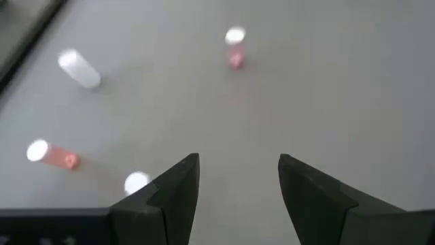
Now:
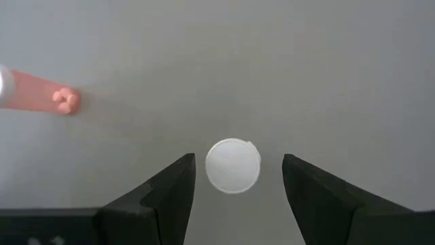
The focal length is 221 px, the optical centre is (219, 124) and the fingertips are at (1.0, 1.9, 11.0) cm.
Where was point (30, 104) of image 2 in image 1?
[53, 161]
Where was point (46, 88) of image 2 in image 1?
[63, 153]
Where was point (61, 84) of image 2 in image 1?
[70, 152]
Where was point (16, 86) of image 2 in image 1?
[51, 151]
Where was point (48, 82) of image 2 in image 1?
[65, 150]
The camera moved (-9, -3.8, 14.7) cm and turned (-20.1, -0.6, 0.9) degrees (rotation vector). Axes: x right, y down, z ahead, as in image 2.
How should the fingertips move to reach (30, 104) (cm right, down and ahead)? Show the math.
Same point in image 1: (53, 161)
Lens distortion: small
With the camera's turn undone = (53, 161) rotated by (20.1, 0.6, -0.9) degrees = (56, 85)
Parallax in x = 56 − 30 = 26 px
Pixels from centre = 56 − 219 = -163 px
Depth = (focal length × move right − pixels from centre × move ahead) ÷ parallax = (221 × (-9) − (-163) × 14.7) ÷ 26 = (-1989 − (-2396.1)) ÷ 26 = 407.1 ÷ 26 = 15.7 cm
Right of the camera ≈ -13.6 cm
Down from the camera ≈ -1.4 cm
Offset = (right, down, depth) − fingertips = (-13.6, -1.4, 15.7) − (1.0, 1.9, 11.0) = (-14.6, -3.3, 4.7) cm
Between the fingers? no
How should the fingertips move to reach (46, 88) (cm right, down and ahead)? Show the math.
Same point in image 1: (63, 153)
Lens distortion: small, but the parallax is too slight for a reliable depth
Depth ≈ 16.2 cm
Right of the camera ≈ -12.9 cm
Down from the camera ≈ -2.7 cm
Offset = (right, down, depth) − fingertips = (-12.9, -2.7, 16.2) − (1.0, 1.9, 11.0) = (-13.9, -4.6, 5.2) cm
Between the fingers? no
